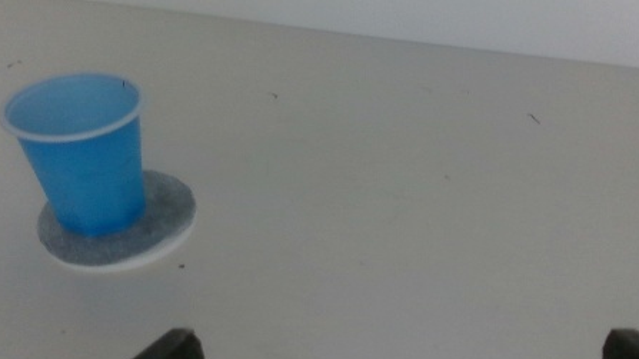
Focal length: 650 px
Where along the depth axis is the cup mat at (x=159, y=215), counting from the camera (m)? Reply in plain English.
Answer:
Looking through the camera, the cup mat at (x=159, y=215) is about 0.415 m away.
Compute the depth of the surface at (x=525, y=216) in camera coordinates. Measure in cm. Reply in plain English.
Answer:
Seen from the camera, the surface at (x=525, y=216) lies at a depth of 42.1 cm.
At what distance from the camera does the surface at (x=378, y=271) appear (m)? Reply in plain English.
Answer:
The surface at (x=378, y=271) appears at a camera distance of 0.381 m.
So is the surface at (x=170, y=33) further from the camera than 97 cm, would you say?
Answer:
no
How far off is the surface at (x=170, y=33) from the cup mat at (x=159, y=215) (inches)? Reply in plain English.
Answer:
Measured in 3D, the distance from the cup mat at (x=159, y=215) to the surface at (x=170, y=33) is 10.9 in.
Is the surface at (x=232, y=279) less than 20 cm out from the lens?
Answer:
no
